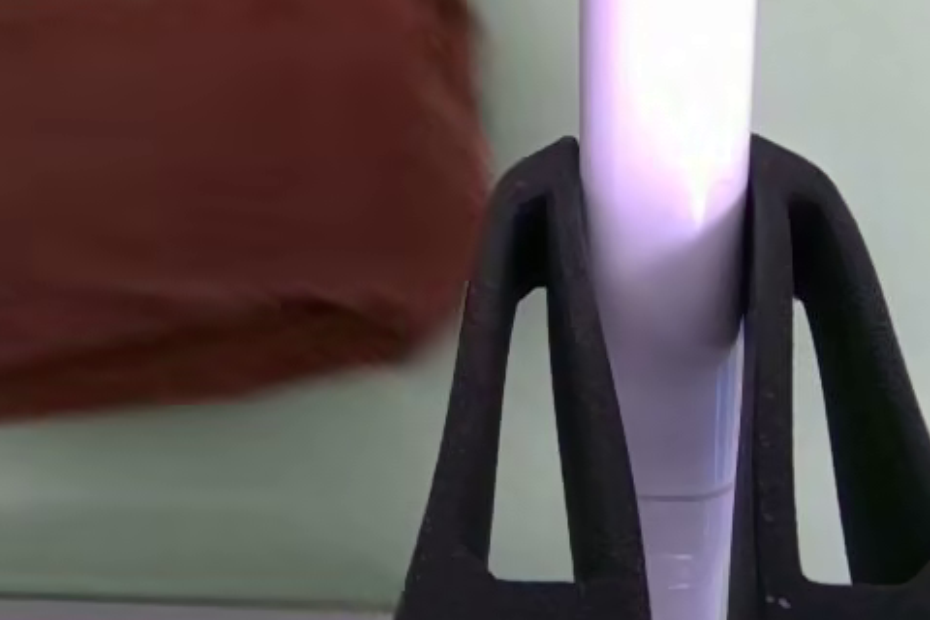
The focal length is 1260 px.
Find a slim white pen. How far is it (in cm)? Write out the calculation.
Position in the image: (653, 279)
Endpoints: (585, 155), (749, 159)
Apparent span = sqrt((749 - 585)^2 + (159 - 155)^2) = 164 px
Actual span: about 1.5 cm
Distance from the camera = focal length * actual span / apparent span = 1260 * 1.5 / 164 = 11.5 cm
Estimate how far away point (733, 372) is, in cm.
11.7
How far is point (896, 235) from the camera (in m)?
0.225
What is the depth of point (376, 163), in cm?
16.9
